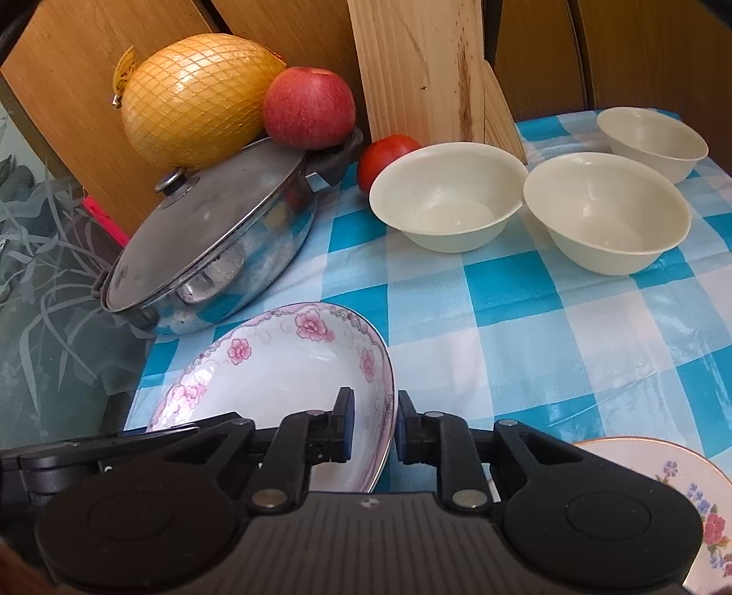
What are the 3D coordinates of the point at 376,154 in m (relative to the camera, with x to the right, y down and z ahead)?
(0.007, -0.140, 0.267)

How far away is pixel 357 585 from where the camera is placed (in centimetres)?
3.7

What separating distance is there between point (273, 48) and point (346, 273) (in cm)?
26.9

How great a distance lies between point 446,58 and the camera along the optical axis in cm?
21.8

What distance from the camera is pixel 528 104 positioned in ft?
1.020

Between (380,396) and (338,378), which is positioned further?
(338,378)

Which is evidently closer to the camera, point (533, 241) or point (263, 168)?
point (533, 241)

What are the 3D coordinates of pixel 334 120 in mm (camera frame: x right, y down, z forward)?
(-27, -156, 236)

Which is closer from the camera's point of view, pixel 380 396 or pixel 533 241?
pixel 380 396

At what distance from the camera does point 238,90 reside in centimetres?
22.8

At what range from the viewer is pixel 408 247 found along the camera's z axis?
0.861 feet

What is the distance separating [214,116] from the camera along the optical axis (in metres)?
0.231

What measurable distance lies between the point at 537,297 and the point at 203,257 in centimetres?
22.0

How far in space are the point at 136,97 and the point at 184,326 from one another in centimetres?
21.5

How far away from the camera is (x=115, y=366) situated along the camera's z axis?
0.589 metres

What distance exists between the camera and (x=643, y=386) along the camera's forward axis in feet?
0.434

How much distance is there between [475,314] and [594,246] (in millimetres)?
84

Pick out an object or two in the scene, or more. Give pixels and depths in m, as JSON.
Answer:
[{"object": "blue-and-white checked cloth", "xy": [526, 330], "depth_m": 0.182}, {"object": "netted yellow fruit", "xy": [197, 100], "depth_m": 0.213}, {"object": "tomato", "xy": [389, 153], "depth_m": 0.263}]
